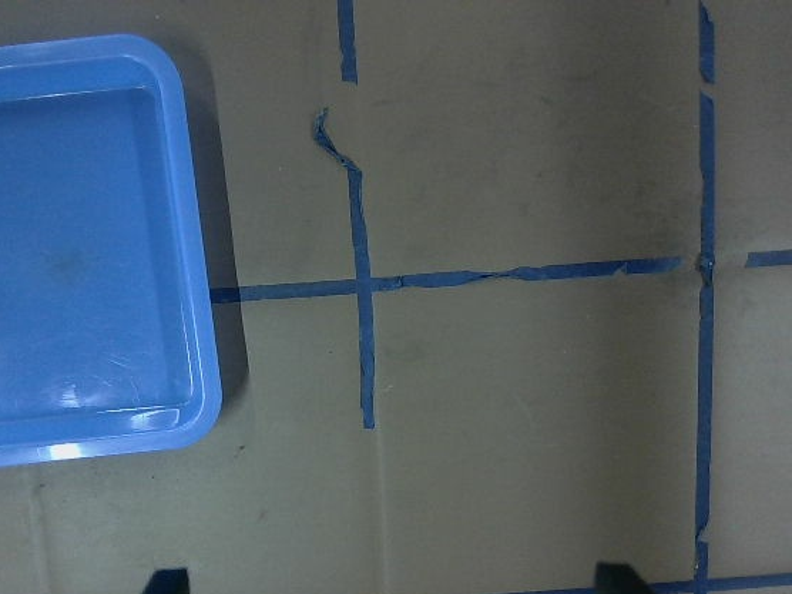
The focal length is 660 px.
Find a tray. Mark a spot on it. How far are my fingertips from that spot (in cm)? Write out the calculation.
Where the fingertips would meet: pixel (389, 584), depth ≈ 16.0 cm
Tray: pixel (200, 257), depth ≈ 42.3 cm
Ahead = object depth - fingertip depth = 42.3 - 16.0 = 26.3 cm
Right of the fingertips ≈ -10.4 cm
Down from the fingertips ≈ -11.2 cm
Distance = √(ahead² + right² + down²) = √(26.3² + (-10.4)² + (-11.2)²) = 30.4 cm
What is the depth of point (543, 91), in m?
0.44
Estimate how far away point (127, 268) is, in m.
0.45
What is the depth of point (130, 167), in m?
0.44
